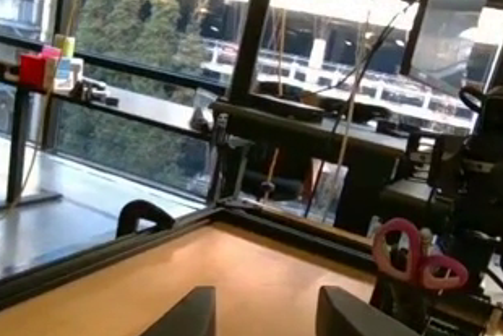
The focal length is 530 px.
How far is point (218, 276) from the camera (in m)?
0.632
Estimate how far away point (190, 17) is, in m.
3.369
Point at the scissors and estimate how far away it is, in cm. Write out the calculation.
Position in the image: (427, 263)
Edge pixels: (409, 282), (430, 239)
Apparent size = sqrt((430 - 409)**2 + (282 - 239)**2) = 48 px
Real size ~ 4.1 cm
Distance = focal length * real size / apparent size = 530 * 4.1 / 48 = 45.3 cm
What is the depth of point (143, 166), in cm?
379.4
